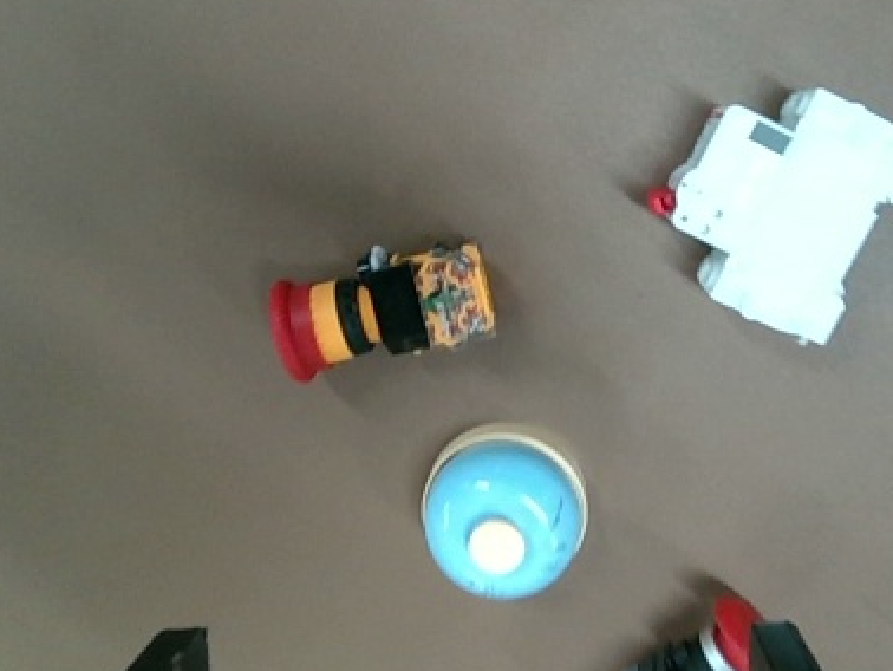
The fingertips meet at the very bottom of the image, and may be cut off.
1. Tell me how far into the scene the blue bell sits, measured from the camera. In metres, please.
Somewhere near 0.323m.
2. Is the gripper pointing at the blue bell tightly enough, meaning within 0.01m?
No.
